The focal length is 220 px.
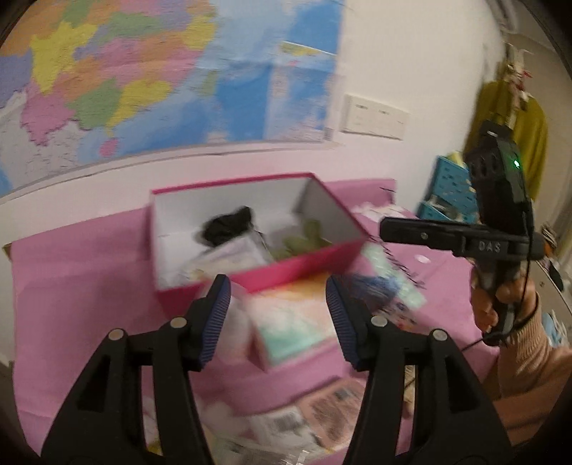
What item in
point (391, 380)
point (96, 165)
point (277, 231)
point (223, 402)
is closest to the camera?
point (391, 380)

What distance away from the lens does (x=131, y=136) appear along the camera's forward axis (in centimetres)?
23.6

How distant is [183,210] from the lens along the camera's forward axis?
29.6 centimetres

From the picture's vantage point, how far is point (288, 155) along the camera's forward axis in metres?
0.37

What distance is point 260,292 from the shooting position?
22.6 centimetres

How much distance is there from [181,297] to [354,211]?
1.319 ft

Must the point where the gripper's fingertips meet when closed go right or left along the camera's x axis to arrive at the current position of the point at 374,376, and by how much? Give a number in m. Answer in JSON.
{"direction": "right", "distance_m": 0.028}

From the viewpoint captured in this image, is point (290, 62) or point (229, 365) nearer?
point (229, 365)

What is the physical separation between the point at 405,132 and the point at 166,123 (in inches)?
21.41

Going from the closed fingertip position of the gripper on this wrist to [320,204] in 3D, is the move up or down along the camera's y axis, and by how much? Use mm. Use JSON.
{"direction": "up", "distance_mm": 70}

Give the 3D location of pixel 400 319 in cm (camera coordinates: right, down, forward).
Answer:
(15.9, 12.1, 23.5)

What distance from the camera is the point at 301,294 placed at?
0.23 m

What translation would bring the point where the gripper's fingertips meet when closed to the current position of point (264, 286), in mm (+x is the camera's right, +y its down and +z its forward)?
(-15, 28, 95)

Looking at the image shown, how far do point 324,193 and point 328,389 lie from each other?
0.27 meters

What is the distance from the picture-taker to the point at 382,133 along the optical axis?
436 millimetres

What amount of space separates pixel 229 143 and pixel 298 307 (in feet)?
0.82

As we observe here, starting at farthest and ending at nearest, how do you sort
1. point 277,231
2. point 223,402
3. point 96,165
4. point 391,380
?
point 277,231
point 96,165
point 223,402
point 391,380

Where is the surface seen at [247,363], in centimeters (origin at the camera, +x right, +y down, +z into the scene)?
(-3.3, 14.7, 20.2)

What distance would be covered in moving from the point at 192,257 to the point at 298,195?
20.3cm

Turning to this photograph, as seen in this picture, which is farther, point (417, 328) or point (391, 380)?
point (417, 328)

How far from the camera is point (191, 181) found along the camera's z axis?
323mm

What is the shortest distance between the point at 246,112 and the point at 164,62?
147 millimetres

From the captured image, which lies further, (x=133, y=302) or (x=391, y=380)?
(x=133, y=302)

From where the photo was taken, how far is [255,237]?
276mm

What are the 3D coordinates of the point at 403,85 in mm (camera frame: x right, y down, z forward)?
(294, -329, 373)

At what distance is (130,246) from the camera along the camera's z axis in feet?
0.96

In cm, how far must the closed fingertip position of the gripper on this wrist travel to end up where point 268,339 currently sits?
8.7
